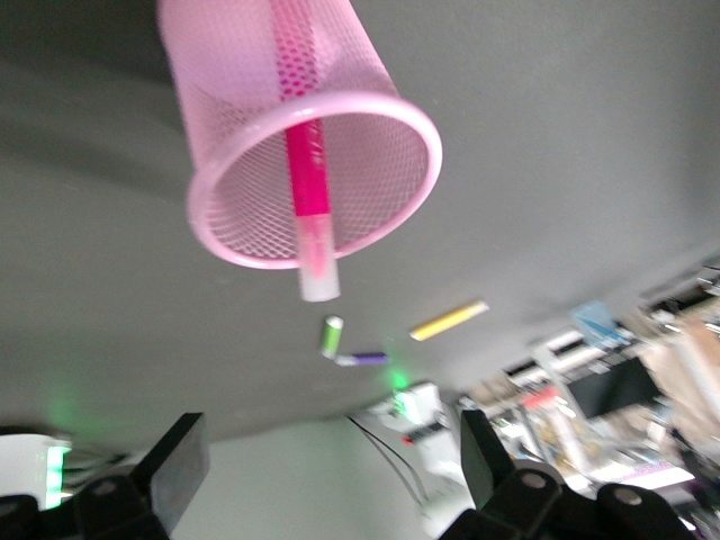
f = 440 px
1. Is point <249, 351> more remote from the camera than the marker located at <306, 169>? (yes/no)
Yes.
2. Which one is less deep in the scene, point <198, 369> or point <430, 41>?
Point <430, 41>.
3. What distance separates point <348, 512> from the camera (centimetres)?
It's about 108.1 cm away.
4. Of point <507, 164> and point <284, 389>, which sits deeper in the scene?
Point <284, 389> sits farther back.
